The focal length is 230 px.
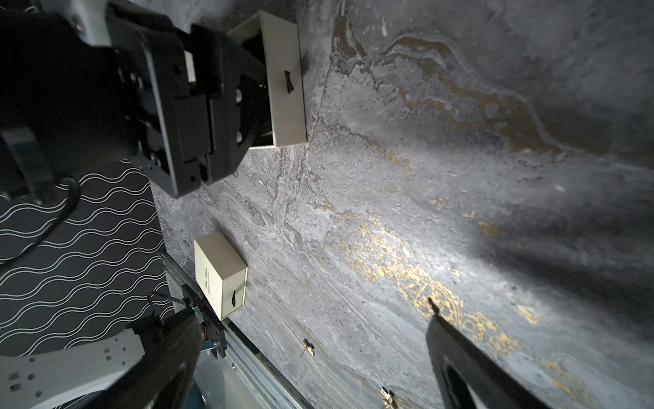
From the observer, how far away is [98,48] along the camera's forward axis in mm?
105

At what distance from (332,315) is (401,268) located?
0.088 meters

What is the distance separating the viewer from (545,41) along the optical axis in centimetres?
8.4

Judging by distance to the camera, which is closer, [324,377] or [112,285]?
[324,377]

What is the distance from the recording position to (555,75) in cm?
8.4

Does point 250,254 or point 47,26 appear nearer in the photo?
point 47,26

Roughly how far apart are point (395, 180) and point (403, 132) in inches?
1.00

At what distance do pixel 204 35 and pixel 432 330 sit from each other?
163 millimetres

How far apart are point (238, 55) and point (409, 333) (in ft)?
0.614

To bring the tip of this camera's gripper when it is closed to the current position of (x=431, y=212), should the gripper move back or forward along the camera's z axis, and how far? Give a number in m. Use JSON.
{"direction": "forward", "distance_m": 0.029}

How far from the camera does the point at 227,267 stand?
0.948ft

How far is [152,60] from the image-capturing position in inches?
3.62

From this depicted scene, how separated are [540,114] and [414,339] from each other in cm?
13.4

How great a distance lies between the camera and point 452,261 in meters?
0.123

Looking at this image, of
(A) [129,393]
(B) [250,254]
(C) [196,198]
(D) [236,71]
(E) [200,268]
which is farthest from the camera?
(C) [196,198]

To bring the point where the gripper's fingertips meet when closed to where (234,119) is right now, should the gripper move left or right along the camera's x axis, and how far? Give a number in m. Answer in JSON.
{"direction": "left", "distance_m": 0.048}

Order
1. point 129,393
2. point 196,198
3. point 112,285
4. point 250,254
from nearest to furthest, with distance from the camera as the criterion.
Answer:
point 129,393 → point 250,254 → point 196,198 → point 112,285

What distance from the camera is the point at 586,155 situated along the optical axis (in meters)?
0.083

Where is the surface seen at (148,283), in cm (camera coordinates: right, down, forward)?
(-50.1, 23.1, 68.0)

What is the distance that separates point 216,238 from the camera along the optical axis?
32.3 cm

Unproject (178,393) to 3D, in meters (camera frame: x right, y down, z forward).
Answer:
(-0.049, 0.064, 0.081)

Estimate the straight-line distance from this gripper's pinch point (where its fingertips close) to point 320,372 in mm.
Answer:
181

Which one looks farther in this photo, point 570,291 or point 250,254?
point 250,254

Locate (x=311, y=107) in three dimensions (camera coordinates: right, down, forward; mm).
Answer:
(-4, -62, 166)

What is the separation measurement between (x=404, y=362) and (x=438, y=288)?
0.213 ft

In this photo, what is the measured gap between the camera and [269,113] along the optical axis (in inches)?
6.20

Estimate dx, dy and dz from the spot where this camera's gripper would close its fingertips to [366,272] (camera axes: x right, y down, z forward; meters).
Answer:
(0.035, -0.002, 0.070)
